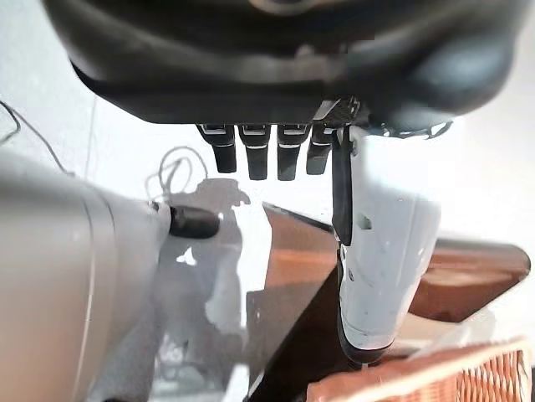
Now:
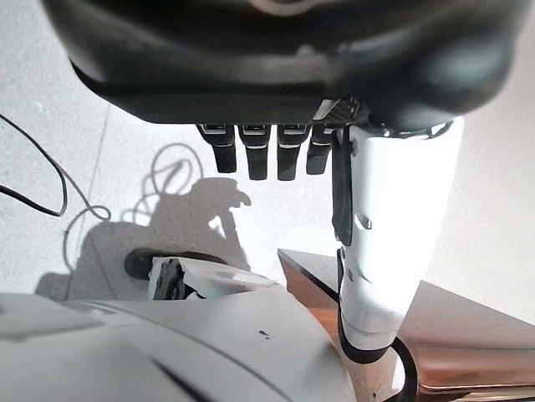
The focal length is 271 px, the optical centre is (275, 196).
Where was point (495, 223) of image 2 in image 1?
[465, 172]
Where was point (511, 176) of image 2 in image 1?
[480, 128]
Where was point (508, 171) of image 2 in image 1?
[477, 123]
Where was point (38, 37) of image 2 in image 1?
out of view
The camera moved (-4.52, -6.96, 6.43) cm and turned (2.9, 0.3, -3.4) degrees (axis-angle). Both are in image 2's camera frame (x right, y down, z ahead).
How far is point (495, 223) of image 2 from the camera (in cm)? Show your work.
In image 1: (465, 172)
Lens distortion: small
Corrected for the turn = (465, 172) rotated by (-2.9, -0.3, 3.4) degrees = (463, 197)
Shift in x = 463 − 495 = -32 px
Pixels from centre = 463 − 275 = 188 px
Depth = (focal length × move right − pixels from centre × move ahead) ÷ shift = (271 × (-4.52) − 188 × 6.43) ÷ (-32) = (-1224.92 − 1208.84) ÷ (-32) = -2433.76 ÷ (-32) = 76.1 cm
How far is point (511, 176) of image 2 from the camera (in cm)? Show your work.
In image 1: (480, 128)
Lens distortion: small
Corrected for the turn = (480, 128) rotated by (-2.9, -0.3, 3.4) degrees = (479, 155)
Shift in x = 479 − 511 = -32 px
Pixels from centre = 479 − 275 = 204 px
Depth = (focal length × move right − pixels from centre × move ahead) ÷ shift = (271 × (-4.52) − 204 × 6.43) ÷ (-32) = (-1224.92 − 1311.72) ÷ (-32) = -2536.64 ÷ (-32) = 79.3 cm
